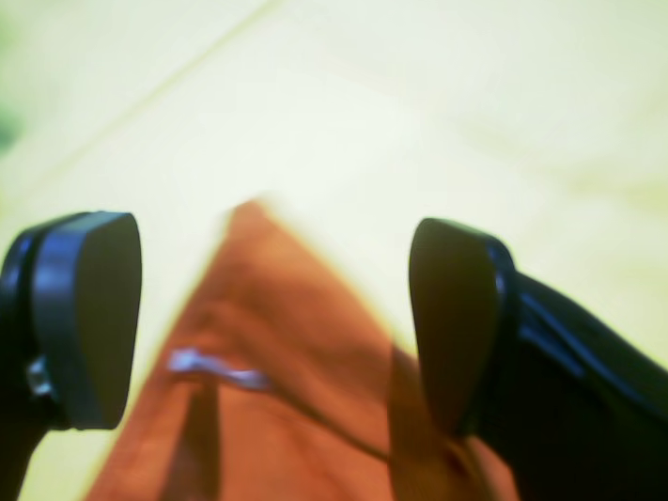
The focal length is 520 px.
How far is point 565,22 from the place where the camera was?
13.85 inches

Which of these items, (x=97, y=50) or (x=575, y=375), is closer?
(x=575, y=375)

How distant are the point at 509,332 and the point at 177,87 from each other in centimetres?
27.6

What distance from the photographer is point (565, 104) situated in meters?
0.325

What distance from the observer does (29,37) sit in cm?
30.6

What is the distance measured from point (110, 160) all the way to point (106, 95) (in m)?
0.046

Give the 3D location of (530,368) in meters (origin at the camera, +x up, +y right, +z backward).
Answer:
(-0.017, 0.027, -0.076)

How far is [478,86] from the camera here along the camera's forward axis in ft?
1.062

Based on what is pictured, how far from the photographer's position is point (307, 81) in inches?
12.32

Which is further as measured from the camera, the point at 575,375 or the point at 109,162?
the point at 109,162

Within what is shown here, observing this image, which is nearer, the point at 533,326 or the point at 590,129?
the point at 533,326

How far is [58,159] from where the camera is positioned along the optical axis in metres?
0.275

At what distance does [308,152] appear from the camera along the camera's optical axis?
0.961 feet

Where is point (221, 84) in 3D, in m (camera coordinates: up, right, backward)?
(0.099, -0.068, -0.306)

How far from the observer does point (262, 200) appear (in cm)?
27.7

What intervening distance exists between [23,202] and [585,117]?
1.057ft

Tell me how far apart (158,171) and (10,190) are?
0.082 m

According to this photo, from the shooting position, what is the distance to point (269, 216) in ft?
0.896

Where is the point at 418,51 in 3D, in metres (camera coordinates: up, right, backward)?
(0.122, 0.050, -0.330)

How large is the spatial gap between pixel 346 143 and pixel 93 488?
0.717 feet

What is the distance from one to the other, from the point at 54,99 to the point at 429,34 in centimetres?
23.3
